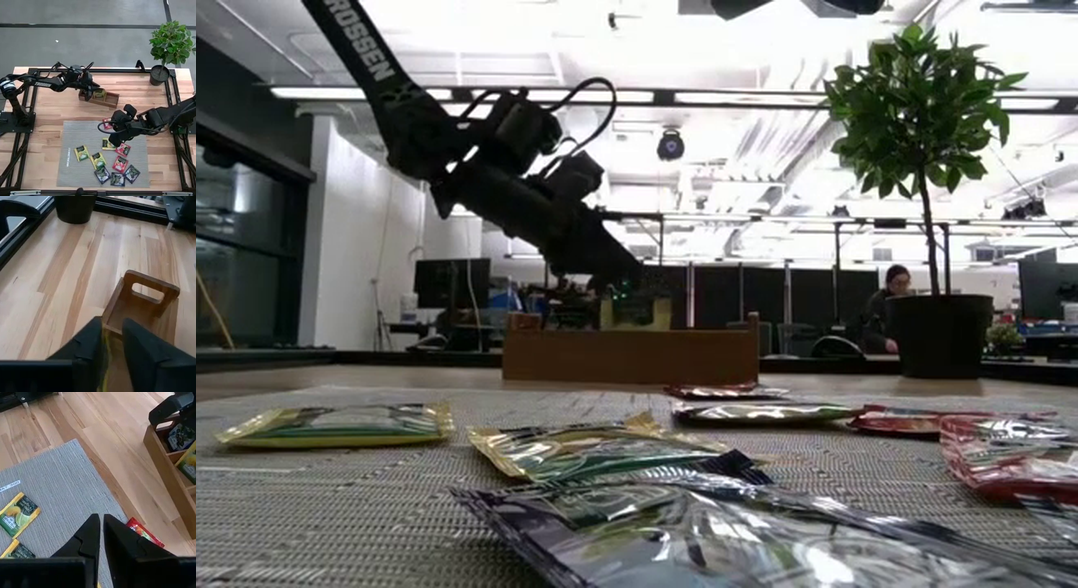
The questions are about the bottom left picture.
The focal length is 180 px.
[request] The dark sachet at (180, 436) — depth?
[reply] It's roughly 37.9 centimetres from the lens.
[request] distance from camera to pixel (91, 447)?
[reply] I'd estimate 41.9 centimetres.
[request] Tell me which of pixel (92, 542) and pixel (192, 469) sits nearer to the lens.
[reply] I'd say pixel (92, 542).
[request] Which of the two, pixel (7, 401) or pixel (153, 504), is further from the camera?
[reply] pixel (7, 401)
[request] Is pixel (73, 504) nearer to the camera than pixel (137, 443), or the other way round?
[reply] That's pixel (73, 504).
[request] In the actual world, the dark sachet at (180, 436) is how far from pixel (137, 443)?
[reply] Somewhere around 9.0 centimetres.
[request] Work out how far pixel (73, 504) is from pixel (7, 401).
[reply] Just about 35.0 centimetres.
